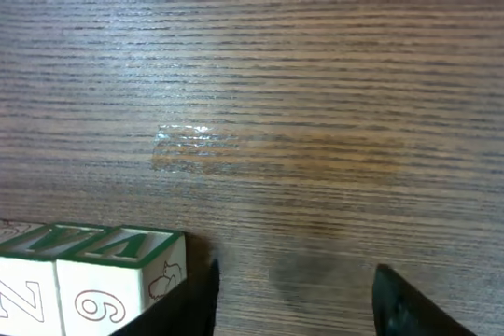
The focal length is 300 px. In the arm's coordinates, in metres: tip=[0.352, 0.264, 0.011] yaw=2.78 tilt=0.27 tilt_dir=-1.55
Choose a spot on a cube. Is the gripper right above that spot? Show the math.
Cube: pixel (121, 272)
Spot straight below the gripper: (300, 250)
Offset right in the picture ≈ -0.053 m
Offset up in the picture ≈ 0.004 m
Picture right, in the arm's axes = (cos(yaw), sin(yaw)) = (cos(2.78), sin(2.78)) = (-0.935, 0.354)
Picture up, in the arm's axes = (-sin(yaw), cos(yaw)) = (-0.354, -0.935)
Move = offset right × picture right + offset up × picture up = -0.053 × (-0.935, 0.354) + 0.004 × (-0.354, -0.935) = (0.048, -0.023) m
Target = tip + move = (0.352, 0.264) + (0.048, -0.023) = (0.400, 0.241) m
Length of the move = √(0.048² + (-0.023)²) = 0.053 m
Lined up (within 0.02 m)? 0.053 ≥ 0.02, so no
